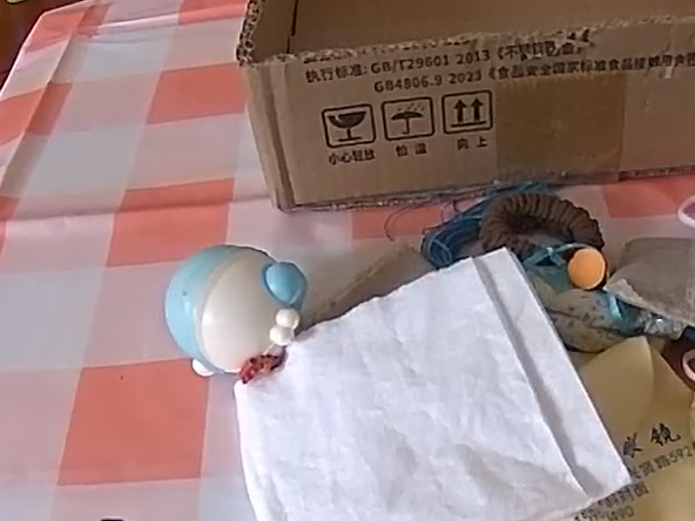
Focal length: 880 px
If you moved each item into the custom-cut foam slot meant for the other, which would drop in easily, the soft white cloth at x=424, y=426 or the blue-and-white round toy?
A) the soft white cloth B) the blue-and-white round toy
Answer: B
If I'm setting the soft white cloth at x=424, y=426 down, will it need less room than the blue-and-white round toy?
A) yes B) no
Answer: B
